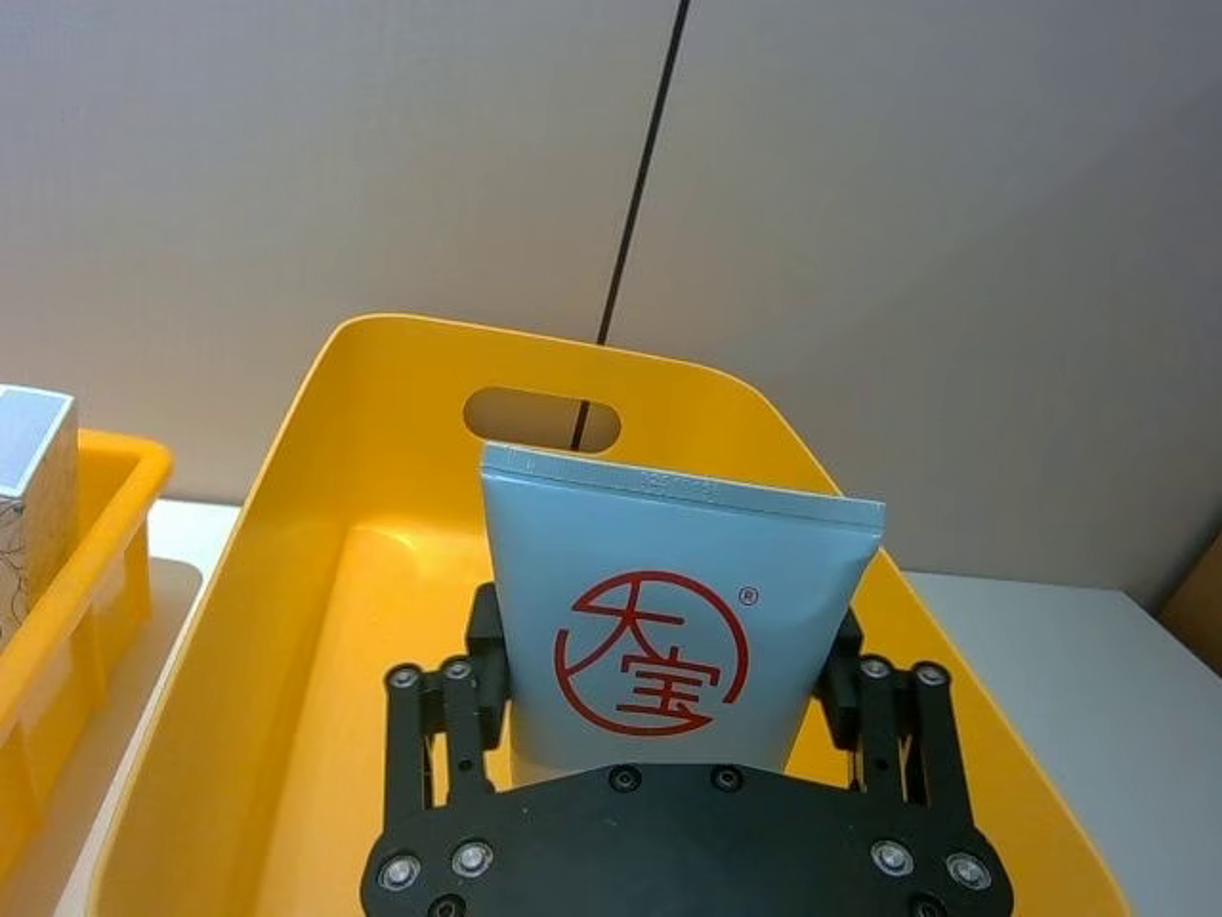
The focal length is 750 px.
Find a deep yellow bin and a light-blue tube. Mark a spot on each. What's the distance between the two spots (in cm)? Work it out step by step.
Deep yellow bin: pixel (354, 564), depth: about 36.2 cm
Light-blue tube: pixel (673, 602), depth: about 14.6 cm
Gap across the image: about 13.9 cm
Depth gap = 36.2 - 14.6 = 21.6 cm
Distance = sqrt(gap across the image^2 + depth gap^2) = sqrt(13.9^2 + 21.6^2) = 25.7 cm
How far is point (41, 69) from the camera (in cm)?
27.8
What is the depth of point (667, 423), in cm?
38.8
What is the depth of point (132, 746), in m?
0.259
